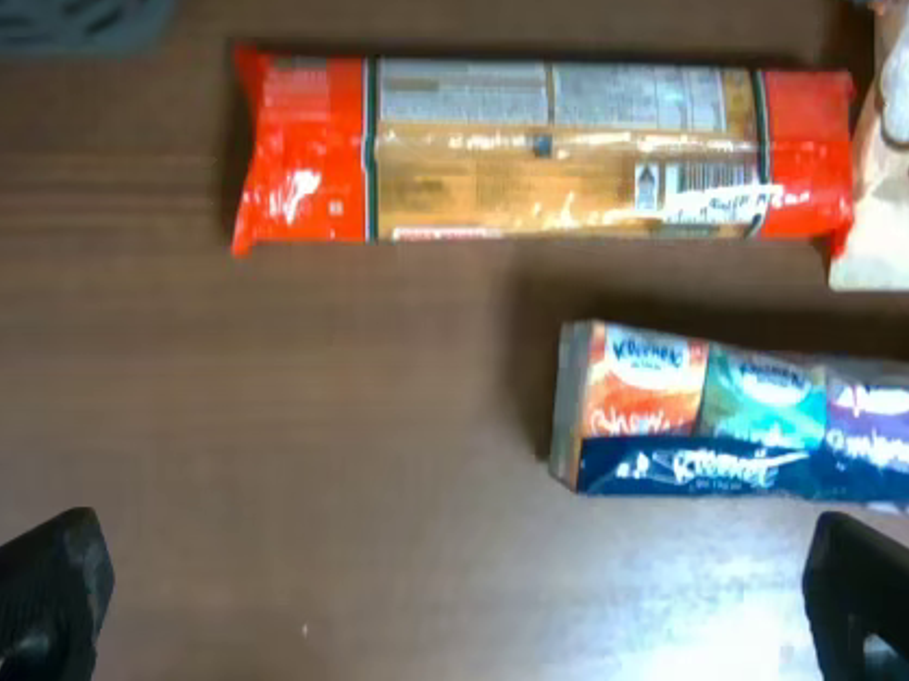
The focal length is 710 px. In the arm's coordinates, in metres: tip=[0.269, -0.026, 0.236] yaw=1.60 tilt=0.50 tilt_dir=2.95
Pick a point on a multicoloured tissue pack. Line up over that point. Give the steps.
Multicoloured tissue pack: pixel (849, 431)
Spot straight below the gripper: (397, 392)
Offset right in the picture ≈ 0.187 m
Offset up in the picture ≈ -0.011 m
Picture right, in the arm's axes = (cos(yaw), sin(yaw)) = (cos(1.60), sin(1.60)) = (-0.029, 1.000)
Picture up, in the arm's axes = (-sin(yaw), cos(yaw)) = (-1.000, -0.029)
Move = offset right × picture right + offset up × picture up = 0.187 × (-0.029, 1.000) + (-0.011) × (-1.000, -0.029) = (0.006, 0.187) m
New position = tip + move = (0.269, -0.026) + (0.006, 0.187) = (0.275, 0.161) m
Distance to move = √(0.006² + 0.187²) = 0.187 m
Lined up already (within 0.02 m)? 0.187 ≥ 0.02, so no
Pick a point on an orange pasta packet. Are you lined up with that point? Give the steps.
Orange pasta packet: pixel (544, 146)
Spot straight below the gripper: (397, 392)
Offset right in the picture ≈ 0.063 m
Offset up in the picture ≈ 0.112 m
Picture right, in the arm's axes = (cos(yaw), sin(yaw)) = (cos(1.60), sin(1.60)) = (-0.029, 1.000)
Picture up, in the arm's axes = (-sin(yaw), cos(yaw)) = (-1.000, -0.029)
Move = offset right × picture right + offset up × picture up = 0.063 × (-0.029, 1.000) + 0.112 × (-1.000, -0.029) = (-0.114, 0.060) m
New position = tip + move = (0.269, -0.026) + (-0.114, 0.060) = (0.155, 0.034) m
Distance to move = √((-0.114)² + 0.060²) = 0.129 m
Lined up (within 0.02 m)? 0.129 ≥ 0.02, so no
